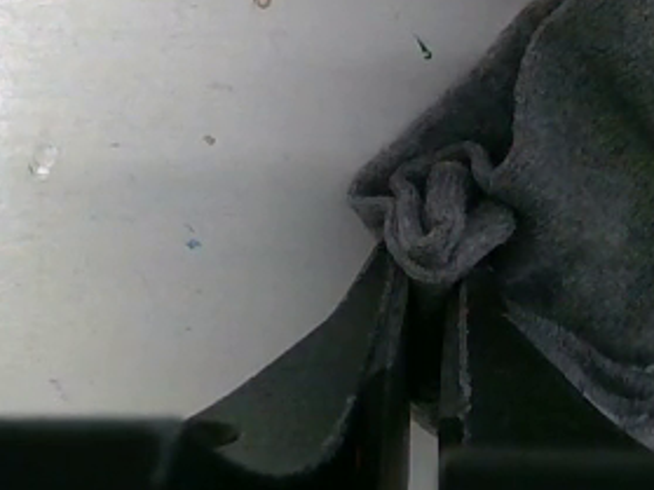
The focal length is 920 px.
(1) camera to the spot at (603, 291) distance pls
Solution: The spot at (603, 291) appears at a camera distance of 15.9 cm.
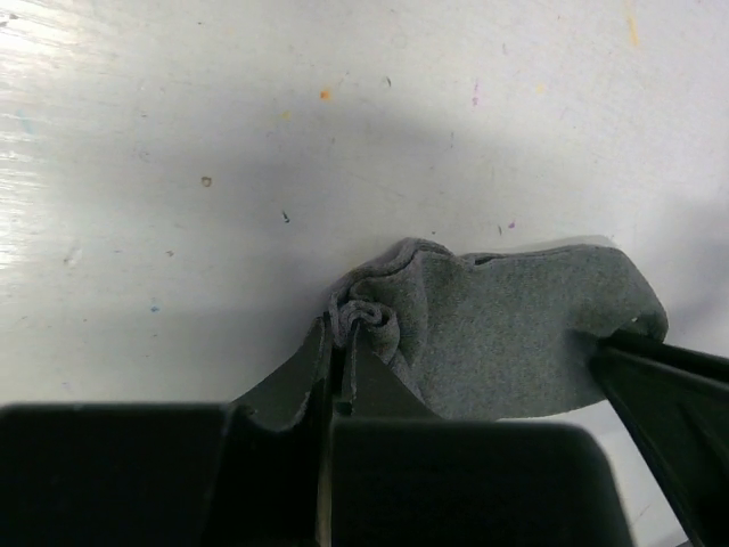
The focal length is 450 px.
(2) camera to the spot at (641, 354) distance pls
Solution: The spot at (641, 354) appears at a camera distance of 21.3 cm.
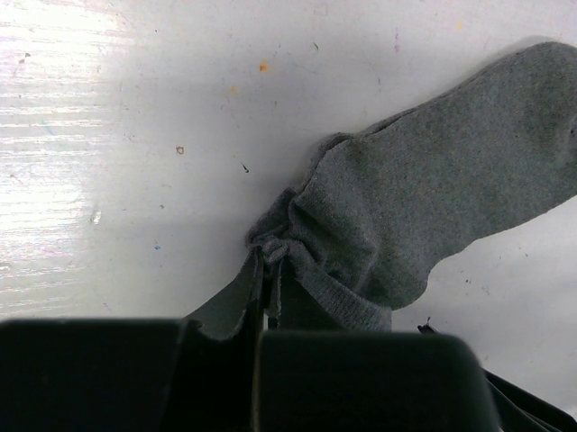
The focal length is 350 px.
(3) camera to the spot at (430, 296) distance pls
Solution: The spot at (430, 296) appears at a camera distance of 20.4 cm.
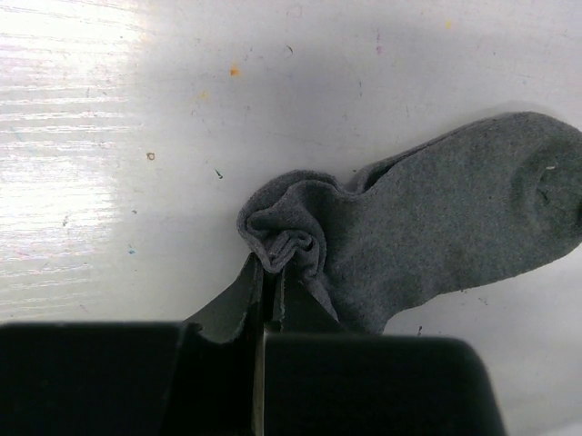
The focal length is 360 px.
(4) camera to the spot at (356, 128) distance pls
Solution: The spot at (356, 128) appears at a camera distance of 15.0 cm.
